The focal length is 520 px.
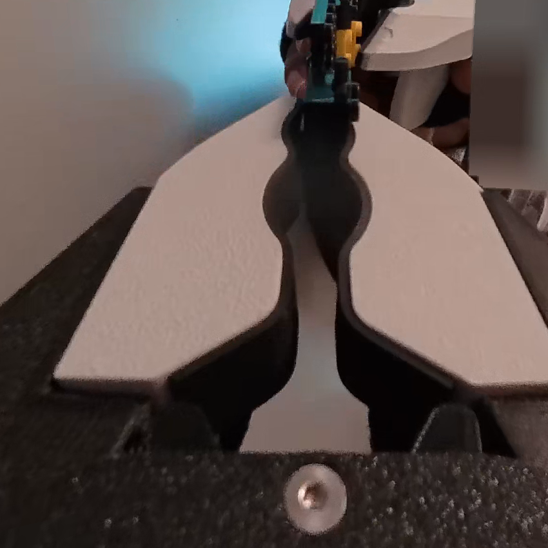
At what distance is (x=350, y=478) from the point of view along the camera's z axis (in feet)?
0.187

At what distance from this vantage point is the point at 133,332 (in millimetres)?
75

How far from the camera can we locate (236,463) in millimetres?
59

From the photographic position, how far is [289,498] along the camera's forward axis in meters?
0.057

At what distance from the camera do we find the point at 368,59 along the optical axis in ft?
0.483

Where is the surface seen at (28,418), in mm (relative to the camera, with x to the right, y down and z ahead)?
(-27, 14, 68)

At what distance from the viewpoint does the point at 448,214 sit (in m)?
0.087

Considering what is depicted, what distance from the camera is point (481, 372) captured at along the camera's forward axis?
68mm

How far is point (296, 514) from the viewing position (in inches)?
2.23

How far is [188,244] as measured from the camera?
8.5 centimetres
